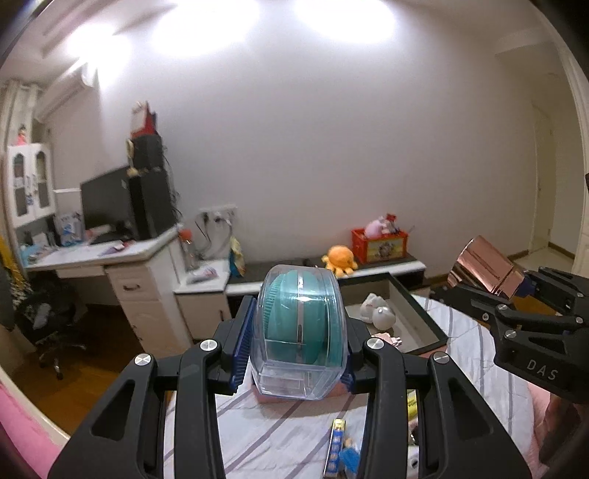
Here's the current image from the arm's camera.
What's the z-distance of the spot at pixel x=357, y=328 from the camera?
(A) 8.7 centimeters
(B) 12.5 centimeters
(A)
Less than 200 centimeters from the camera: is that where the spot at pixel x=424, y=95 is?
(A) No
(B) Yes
(B)
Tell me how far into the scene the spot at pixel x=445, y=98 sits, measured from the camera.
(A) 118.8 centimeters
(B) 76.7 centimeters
(A)
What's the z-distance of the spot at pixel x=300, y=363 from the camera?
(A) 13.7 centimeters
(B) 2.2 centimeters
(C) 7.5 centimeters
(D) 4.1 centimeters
(C)
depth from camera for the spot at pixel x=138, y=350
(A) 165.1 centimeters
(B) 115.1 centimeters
(B)
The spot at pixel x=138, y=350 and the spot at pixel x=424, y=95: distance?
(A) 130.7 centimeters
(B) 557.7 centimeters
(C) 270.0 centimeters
(C)
